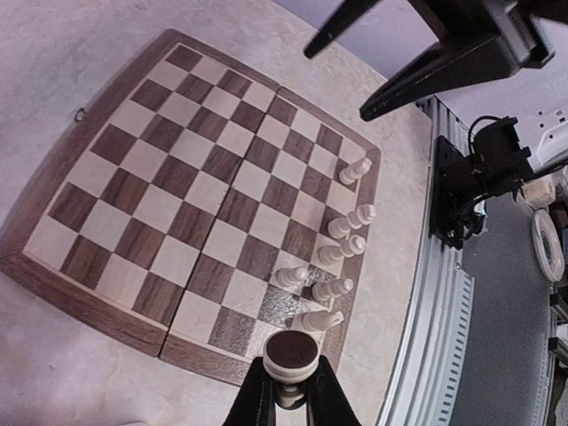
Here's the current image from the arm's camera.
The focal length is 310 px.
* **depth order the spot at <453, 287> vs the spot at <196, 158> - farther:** The spot at <453, 287>.
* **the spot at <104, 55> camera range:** 26.8 cm.
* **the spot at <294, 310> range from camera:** 24.6 cm.
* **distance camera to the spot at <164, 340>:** 19.5 cm.
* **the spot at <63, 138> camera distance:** 22.6 cm.
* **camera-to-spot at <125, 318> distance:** 18.8 cm.
